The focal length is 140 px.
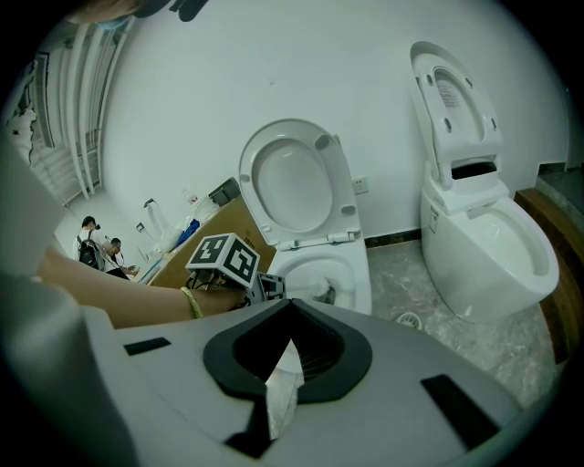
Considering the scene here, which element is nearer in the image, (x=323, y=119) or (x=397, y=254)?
(x=323, y=119)

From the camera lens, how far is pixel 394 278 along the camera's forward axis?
2.029 feet

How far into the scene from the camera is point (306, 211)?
44.0 cm

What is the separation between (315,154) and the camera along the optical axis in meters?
0.334

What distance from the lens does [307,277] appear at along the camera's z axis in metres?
0.546

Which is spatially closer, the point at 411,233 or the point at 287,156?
the point at 287,156

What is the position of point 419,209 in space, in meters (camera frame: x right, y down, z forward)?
(0.700, -0.128, 0.590)

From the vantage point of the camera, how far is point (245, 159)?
39.4 centimetres

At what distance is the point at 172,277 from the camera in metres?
0.343

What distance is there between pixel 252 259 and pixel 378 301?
68.2cm

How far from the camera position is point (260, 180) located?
16.95 inches

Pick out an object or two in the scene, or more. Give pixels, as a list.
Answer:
- white scrap (282, 389)

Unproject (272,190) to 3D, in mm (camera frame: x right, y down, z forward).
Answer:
(-65, -140, 438)

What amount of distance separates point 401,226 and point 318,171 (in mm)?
678

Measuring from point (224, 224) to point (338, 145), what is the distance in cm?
54.0

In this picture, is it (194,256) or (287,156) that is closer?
(194,256)

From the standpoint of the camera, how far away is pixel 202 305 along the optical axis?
0.147 m

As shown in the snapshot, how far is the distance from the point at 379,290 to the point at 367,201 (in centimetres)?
47.6
